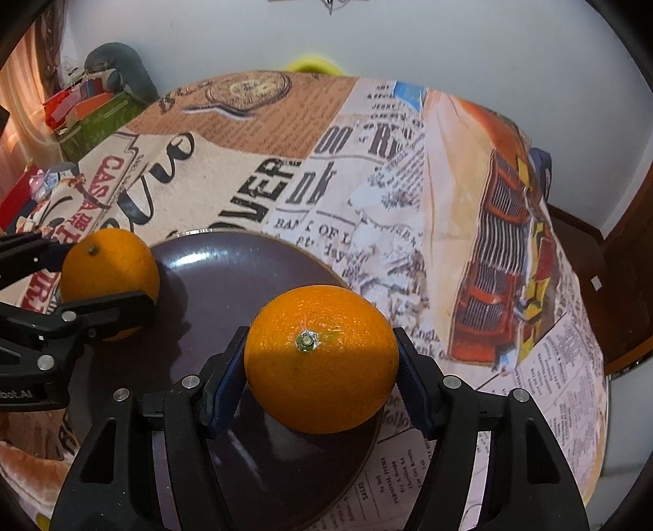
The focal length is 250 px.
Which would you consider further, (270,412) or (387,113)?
(387,113)

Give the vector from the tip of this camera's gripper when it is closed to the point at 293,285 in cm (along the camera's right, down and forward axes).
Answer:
(-1.6, -2.8, 1.9)

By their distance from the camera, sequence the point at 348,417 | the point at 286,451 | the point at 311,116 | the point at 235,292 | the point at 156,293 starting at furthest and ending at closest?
the point at 311,116
the point at 235,292
the point at 156,293
the point at 286,451
the point at 348,417

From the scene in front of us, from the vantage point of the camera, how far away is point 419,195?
0.191 meters

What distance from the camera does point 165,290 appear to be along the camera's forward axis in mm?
145

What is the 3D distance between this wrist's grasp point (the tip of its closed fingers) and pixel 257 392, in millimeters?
49

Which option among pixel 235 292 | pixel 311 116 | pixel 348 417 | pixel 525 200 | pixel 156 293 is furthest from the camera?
pixel 311 116

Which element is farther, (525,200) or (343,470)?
(525,200)

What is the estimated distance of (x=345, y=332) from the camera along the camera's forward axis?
3.36 inches

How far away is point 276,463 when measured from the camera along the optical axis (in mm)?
94

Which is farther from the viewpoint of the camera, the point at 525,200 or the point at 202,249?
the point at 525,200

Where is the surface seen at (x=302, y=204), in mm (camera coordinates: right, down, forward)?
(-14, -53, 201)

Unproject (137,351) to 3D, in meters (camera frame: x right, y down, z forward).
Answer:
(-0.114, 0.051, 0.122)

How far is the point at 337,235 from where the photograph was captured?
0.182 meters

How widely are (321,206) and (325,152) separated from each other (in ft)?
0.262

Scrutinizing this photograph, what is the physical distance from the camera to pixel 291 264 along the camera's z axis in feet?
0.506

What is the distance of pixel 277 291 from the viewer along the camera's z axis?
5.79 inches

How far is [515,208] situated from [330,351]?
22.9cm

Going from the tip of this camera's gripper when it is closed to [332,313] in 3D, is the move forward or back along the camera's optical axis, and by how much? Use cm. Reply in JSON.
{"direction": "back", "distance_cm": 3.8}

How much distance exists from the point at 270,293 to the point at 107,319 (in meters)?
0.092

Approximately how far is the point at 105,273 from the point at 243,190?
0.493 ft

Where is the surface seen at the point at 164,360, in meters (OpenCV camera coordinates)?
(-0.092, 0.054, 0.123)

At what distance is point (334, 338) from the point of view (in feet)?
0.275

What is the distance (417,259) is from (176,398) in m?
0.158

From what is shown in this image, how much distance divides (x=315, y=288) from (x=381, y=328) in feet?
0.105

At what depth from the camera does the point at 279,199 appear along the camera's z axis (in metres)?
0.207

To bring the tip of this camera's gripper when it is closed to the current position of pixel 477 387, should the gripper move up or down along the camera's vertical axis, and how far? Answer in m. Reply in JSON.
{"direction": "down", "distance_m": 0.030}
